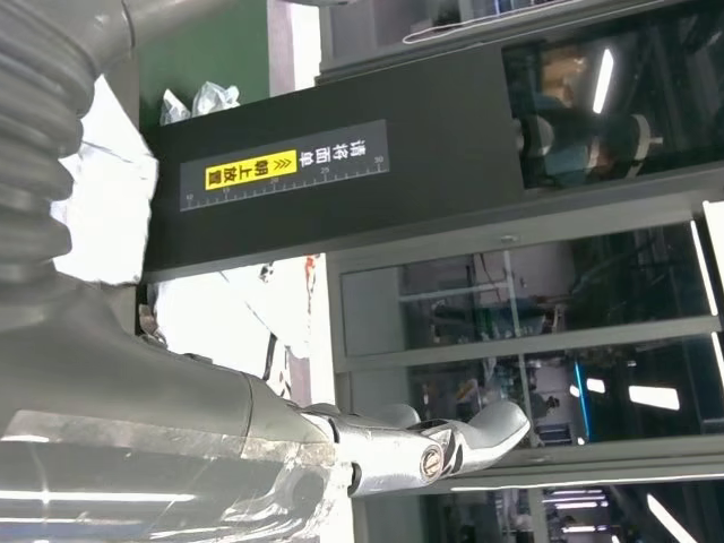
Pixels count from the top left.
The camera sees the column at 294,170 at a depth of 43.8 cm.
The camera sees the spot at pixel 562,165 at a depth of 36.4 cm.
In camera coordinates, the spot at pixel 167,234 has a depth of 47.1 cm.
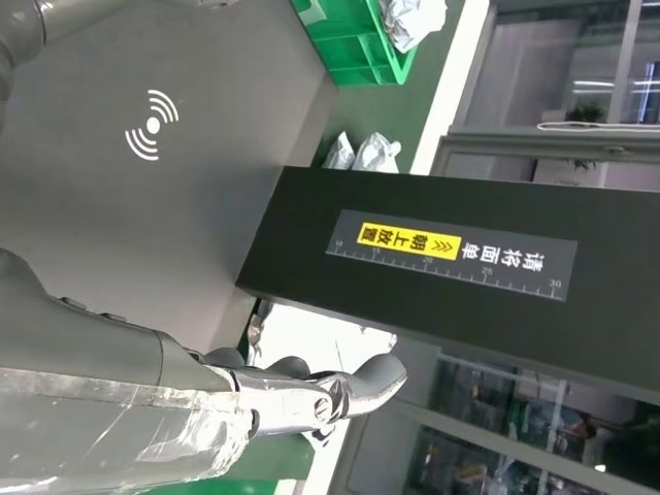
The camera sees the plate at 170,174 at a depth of 37.2 cm.
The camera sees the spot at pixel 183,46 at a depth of 36.6 cm.
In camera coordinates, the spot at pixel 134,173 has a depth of 34.1 cm.
